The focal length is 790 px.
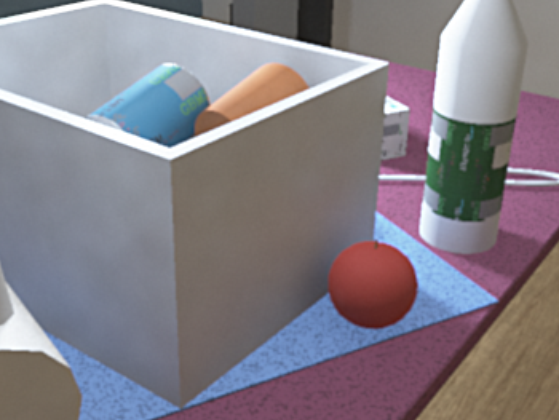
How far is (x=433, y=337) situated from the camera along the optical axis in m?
0.736

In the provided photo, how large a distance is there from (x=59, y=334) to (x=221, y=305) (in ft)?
0.556

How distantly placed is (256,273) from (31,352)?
0.922 feet

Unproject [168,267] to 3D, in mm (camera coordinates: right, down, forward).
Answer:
(-82, 42, 583)

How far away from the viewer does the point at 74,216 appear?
24.94 inches

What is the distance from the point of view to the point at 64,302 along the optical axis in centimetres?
69.0

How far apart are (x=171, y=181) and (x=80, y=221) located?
0.122 meters

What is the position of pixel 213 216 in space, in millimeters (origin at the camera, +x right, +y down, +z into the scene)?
(-50, 5, 598)

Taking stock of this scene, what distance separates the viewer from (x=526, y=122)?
4.093 ft

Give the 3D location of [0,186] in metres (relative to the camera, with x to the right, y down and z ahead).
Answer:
(-0.240, -0.021, 0.685)

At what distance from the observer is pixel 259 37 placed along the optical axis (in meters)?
0.823

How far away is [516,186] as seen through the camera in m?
1.026

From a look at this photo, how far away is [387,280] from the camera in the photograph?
2.288 feet

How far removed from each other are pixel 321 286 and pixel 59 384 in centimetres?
38.0

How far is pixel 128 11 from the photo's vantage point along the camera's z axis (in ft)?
3.046

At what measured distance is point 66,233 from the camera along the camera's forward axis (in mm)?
650
